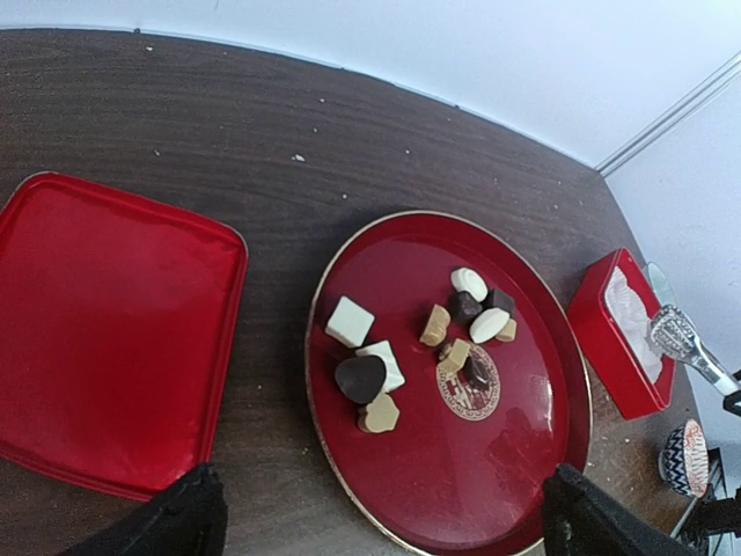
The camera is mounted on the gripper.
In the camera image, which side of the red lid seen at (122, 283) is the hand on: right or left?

right

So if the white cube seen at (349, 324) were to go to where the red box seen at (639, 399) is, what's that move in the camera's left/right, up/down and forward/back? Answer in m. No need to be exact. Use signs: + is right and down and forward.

[0.34, 0.11, 0.13]

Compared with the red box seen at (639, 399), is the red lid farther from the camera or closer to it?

closer

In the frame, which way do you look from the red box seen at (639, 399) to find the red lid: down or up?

up

